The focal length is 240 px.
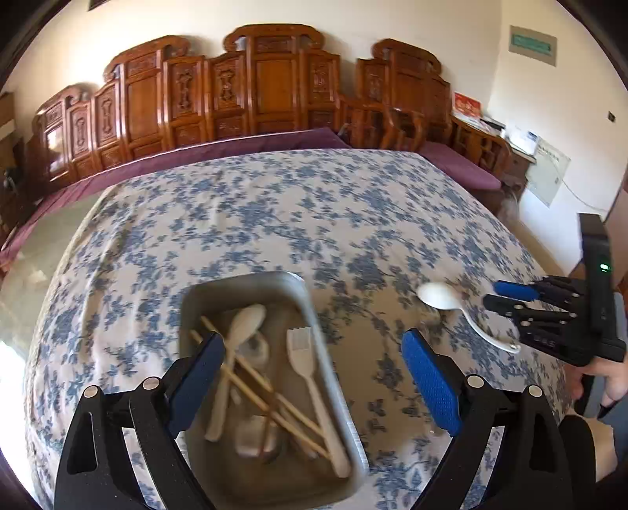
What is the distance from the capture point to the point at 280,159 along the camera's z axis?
559mm

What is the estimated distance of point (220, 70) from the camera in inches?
32.94

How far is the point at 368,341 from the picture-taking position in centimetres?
24.6

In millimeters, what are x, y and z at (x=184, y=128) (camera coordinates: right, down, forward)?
(-655, -705, 949)

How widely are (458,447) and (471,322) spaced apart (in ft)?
0.881

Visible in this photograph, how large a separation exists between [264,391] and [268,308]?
0.308 ft

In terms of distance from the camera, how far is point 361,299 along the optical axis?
28.3cm

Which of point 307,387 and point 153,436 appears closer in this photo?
point 153,436

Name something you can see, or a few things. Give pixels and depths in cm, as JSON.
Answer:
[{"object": "metal tray", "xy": [274, 314], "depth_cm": 26.0}, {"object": "white fork", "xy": [309, 376], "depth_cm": 21.4}, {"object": "table", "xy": [274, 212], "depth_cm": 39.7}, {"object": "ladle", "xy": [459, 309], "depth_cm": 27.8}, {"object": "white spoon", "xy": [235, 345], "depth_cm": 21.4}]

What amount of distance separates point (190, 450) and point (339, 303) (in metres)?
0.218

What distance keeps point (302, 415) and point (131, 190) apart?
2.007 feet

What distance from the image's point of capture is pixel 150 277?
11.18 inches

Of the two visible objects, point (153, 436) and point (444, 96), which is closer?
point (153, 436)

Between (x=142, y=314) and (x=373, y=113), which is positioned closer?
(x=142, y=314)

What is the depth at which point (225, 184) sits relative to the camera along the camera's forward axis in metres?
0.462

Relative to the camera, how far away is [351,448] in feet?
0.486

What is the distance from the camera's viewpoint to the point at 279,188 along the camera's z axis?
454 millimetres

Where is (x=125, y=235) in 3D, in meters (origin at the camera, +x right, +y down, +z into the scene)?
(-0.343, -0.057, 0.341)
